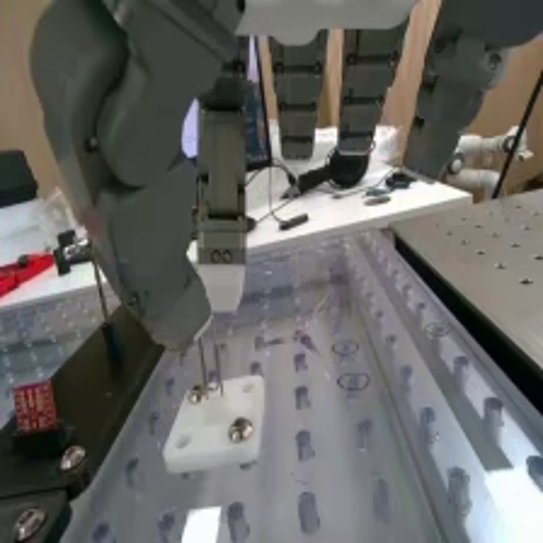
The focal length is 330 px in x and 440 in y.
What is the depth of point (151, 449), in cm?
14.7
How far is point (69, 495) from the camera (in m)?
0.131
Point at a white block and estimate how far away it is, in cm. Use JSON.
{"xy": [199, 437], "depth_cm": 13.6}
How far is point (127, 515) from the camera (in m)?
0.122
